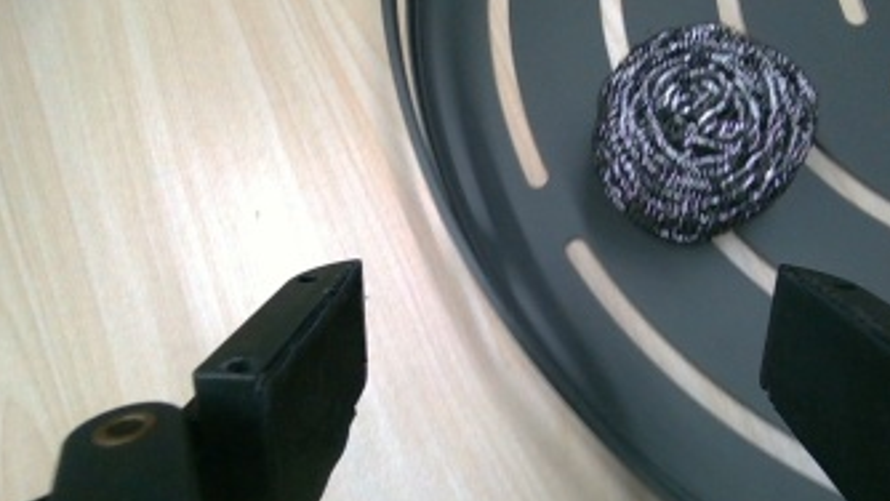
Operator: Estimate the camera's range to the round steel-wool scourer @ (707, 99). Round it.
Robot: 0.15 m
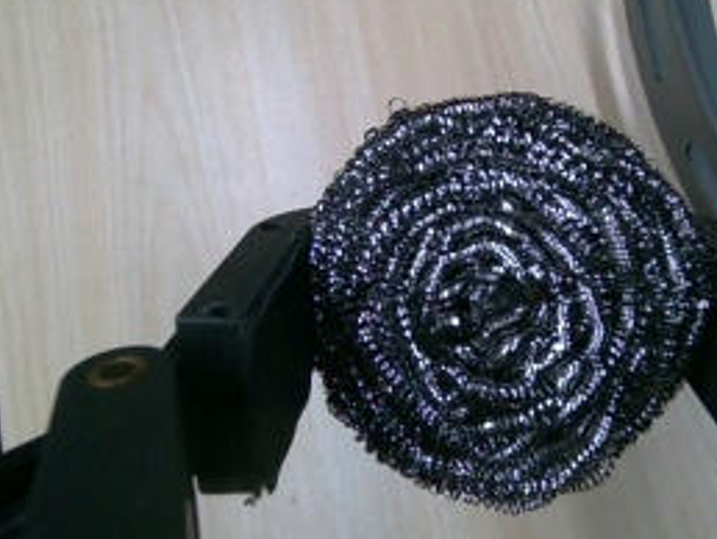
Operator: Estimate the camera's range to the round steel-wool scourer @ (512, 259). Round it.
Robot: 0.07 m
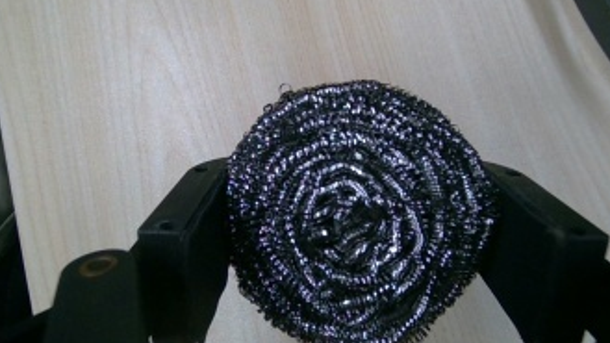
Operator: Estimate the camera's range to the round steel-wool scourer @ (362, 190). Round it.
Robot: 0.07 m
